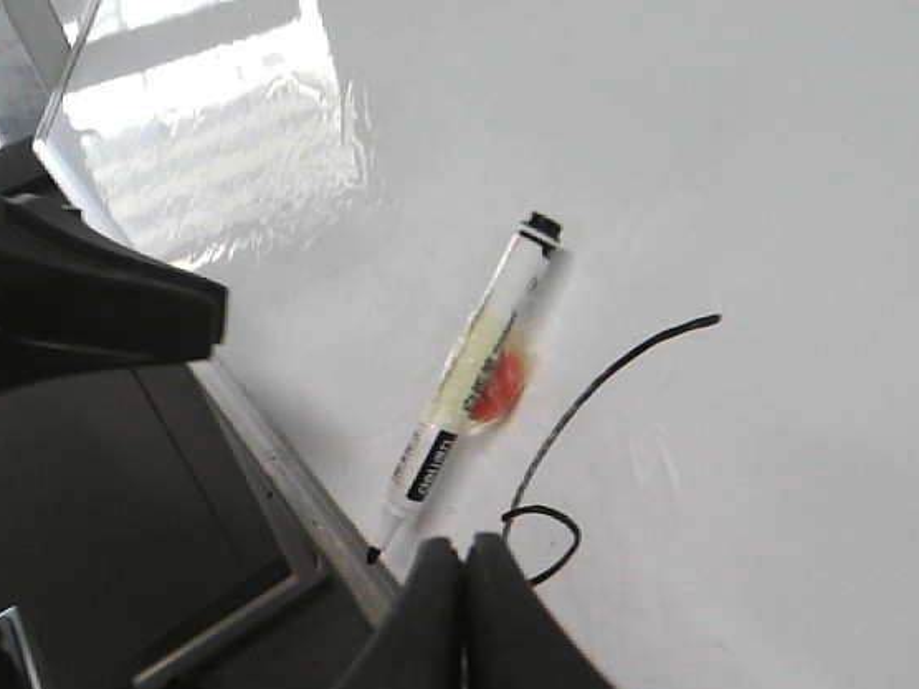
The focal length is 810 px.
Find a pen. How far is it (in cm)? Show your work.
Location: (475, 356)
Edge pixels: (440, 381), (478, 400)
Size in the image = sqrt((478 - 440)**2 + (400 - 381)**2) = 42 px
Actual size ~ 1.5 cm
Distance from the camera = focal length * actual size / size in the image = 810 * 1.5 / 42 = 28.9 cm
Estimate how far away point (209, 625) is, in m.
1.233
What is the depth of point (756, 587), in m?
0.217
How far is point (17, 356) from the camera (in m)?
0.246
